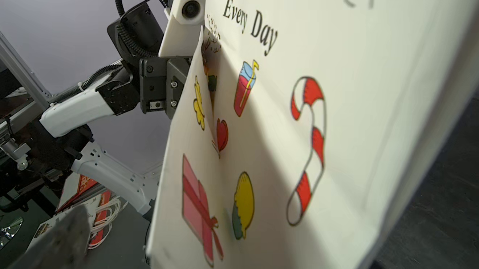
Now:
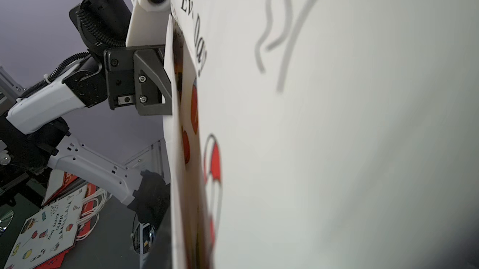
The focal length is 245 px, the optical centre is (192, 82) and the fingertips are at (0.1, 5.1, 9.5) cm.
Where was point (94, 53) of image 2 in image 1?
[128, 64]
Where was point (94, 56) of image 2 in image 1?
[127, 67]
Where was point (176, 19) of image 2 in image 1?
[212, 28]
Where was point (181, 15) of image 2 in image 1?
[223, 21]
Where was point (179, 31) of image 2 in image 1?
[213, 39]
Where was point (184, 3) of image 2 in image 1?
[227, 10]
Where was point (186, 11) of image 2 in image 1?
[229, 17]
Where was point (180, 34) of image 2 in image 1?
[215, 41]
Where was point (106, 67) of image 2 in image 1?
[141, 74]
